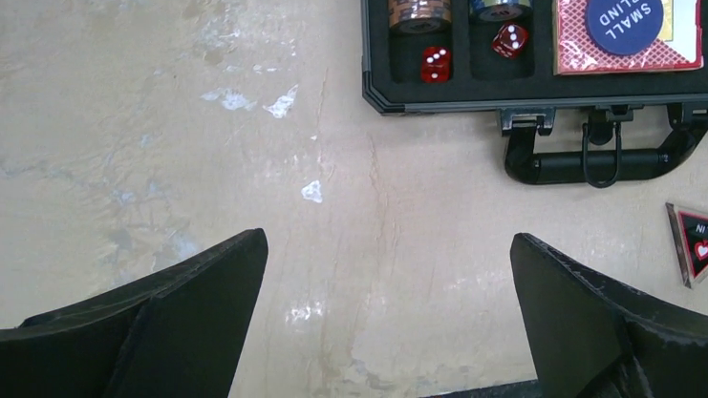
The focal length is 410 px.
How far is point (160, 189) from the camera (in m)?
0.317
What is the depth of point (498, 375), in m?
0.334
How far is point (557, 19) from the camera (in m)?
0.253
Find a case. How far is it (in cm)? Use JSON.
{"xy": [511, 87], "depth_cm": 26.4}
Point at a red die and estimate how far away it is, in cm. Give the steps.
Pixel: (511, 37)
Endpoints: (496, 33), (524, 47)
Span in pixels = sqrt((524 - 496)^2 + (47 - 33)^2) = 31 px
Real span ≈ 2.0 cm
Depth = focal length * real span / span in pixels = 410 * 2.0 / 31 = 26.5 cm
